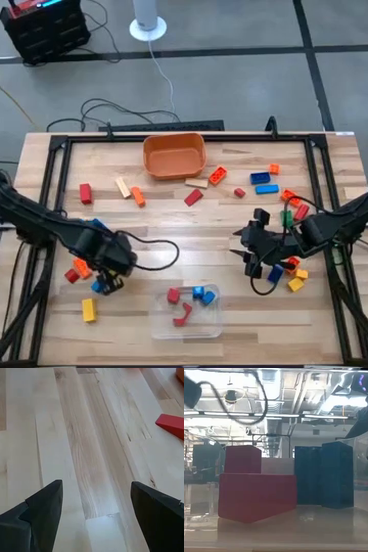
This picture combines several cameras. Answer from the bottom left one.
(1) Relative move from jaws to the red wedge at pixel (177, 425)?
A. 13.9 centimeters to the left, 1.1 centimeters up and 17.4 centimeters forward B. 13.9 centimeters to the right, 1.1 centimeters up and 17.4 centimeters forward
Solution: B
